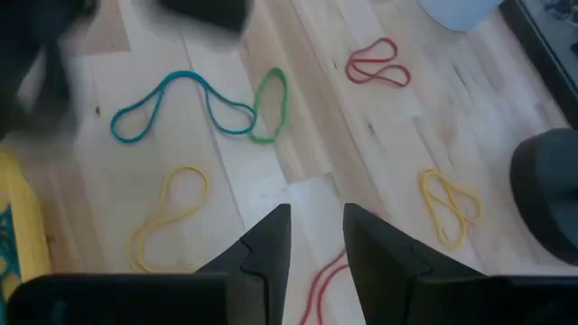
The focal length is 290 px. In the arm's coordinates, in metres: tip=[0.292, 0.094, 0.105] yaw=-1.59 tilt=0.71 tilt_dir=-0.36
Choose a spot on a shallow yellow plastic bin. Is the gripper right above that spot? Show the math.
Shallow yellow plastic bin: at (19, 197)
Going straight down, the gripper lands at: (257, 236)
Offset right in the image ≈ -0.127 m
Offset up in the image ≈ 0.011 m
Image right, in the arm's axes = (cos(yaw), sin(yaw)) = (cos(-1.59), sin(-1.59)) = (-0.019, -1.000)
Image up, in the arm's axes = (-sin(yaw), cos(yaw)) = (1.000, -0.019)
Move = offset right × image right + offset up × image up = -0.127 × (-0.019, -1.000) + 0.011 × (1.000, -0.019) = (0.013, 0.127) m
Target = tip + move = (0.292, 0.094) + (0.013, 0.127) = (0.305, 0.221) m
Length of the move = √(0.013² + 0.127²) = 0.128 m
Lined up (within 0.02 m)? 0.128 ≥ 0.02, so no
